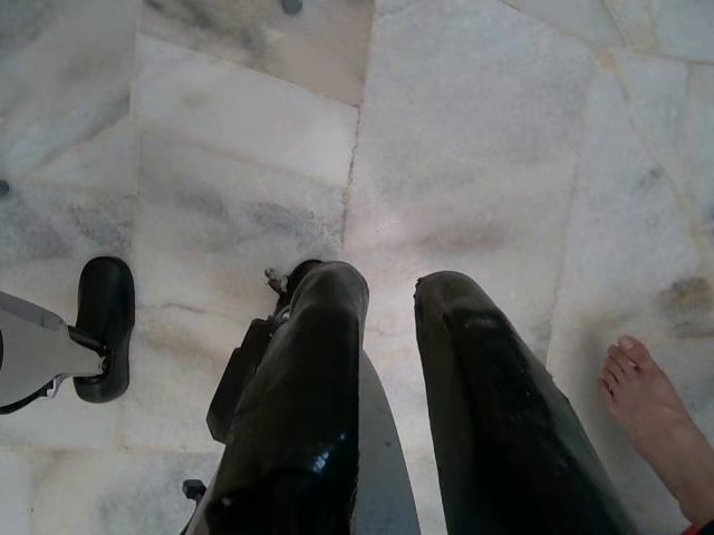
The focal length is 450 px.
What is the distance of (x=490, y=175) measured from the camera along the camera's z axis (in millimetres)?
652

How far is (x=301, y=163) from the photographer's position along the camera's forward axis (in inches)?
24.98

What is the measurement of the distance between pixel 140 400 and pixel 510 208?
0.601 metres

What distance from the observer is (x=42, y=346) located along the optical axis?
431mm

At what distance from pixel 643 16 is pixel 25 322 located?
872 mm

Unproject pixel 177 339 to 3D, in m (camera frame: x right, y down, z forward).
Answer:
(-0.244, 0.114, 0.634)

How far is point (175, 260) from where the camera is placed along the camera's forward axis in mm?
630

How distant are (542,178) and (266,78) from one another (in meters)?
0.425

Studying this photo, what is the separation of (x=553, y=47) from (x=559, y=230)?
0.268 meters

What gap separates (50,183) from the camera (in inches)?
24.25

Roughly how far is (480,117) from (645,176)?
0.271m

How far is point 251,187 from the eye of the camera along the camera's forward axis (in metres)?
0.631

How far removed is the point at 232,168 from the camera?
629 mm

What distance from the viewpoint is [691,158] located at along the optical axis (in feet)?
2.201

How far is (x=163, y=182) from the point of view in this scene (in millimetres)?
624

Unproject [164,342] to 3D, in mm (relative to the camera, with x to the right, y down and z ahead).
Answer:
(-263, 119, 634)

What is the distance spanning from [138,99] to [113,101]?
0.034 metres

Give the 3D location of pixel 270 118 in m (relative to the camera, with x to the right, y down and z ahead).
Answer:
(-0.112, -0.197, 0.630)
